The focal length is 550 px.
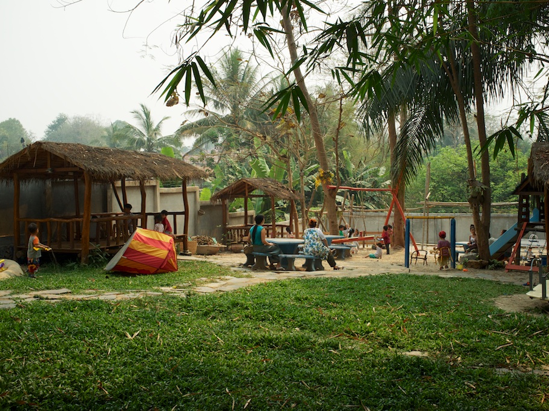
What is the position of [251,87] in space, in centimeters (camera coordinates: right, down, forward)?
(-119, -612, 2850)

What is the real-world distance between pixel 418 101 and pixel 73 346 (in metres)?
12.9

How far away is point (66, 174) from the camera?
518 inches

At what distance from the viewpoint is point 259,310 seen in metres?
6.56

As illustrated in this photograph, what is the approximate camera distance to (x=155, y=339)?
5.19 metres

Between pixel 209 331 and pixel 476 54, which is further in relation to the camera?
pixel 476 54

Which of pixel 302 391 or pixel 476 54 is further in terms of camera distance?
pixel 476 54

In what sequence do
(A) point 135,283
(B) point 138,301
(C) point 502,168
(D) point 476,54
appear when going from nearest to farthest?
(B) point 138,301, (A) point 135,283, (D) point 476,54, (C) point 502,168

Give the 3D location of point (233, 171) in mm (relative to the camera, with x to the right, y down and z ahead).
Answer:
(-2109, -1781, 28571)

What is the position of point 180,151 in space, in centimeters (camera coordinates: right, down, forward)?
(-689, -398, 4036)

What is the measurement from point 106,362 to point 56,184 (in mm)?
10469

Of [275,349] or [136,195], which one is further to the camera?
[136,195]

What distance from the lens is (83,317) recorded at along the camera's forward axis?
19.1 ft

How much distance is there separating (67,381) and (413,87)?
515 inches

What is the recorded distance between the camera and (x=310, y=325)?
599cm

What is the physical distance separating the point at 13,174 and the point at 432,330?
9.94 m

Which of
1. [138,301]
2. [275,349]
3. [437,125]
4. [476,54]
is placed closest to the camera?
[275,349]

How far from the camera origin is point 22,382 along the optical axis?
3935 mm

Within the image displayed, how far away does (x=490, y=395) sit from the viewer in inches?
162

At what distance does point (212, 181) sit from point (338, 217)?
6.25 metres

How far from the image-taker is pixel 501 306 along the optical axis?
747 cm

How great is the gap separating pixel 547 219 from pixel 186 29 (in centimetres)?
923

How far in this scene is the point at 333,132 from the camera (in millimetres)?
27376
